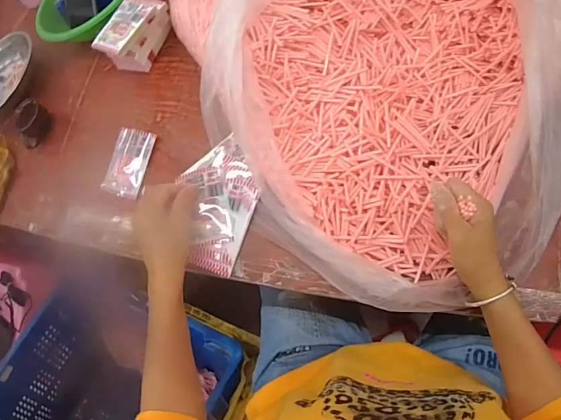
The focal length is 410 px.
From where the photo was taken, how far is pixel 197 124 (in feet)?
1.880

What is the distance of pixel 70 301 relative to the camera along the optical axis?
0.765 meters

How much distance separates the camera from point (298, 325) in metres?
0.603

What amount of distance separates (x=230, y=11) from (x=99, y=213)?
339 mm

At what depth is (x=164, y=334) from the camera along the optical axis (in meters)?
0.419

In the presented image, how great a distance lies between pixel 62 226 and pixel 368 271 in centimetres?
45.9

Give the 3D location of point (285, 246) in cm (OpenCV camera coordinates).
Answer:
(0.6, 4.3, 48.8)

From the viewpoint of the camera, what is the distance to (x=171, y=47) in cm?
62.8

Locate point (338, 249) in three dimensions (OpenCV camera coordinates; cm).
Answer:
(6.4, 4.4, 44.9)

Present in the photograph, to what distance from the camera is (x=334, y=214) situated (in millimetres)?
472

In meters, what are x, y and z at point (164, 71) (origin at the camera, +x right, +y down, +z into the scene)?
(-0.186, -0.223, 0.616)

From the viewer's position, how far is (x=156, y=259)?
1.456ft

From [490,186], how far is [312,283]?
9.69 inches

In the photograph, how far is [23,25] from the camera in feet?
2.542

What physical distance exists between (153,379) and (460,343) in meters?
0.442

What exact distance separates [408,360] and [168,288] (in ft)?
0.980

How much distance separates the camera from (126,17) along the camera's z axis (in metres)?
0.566
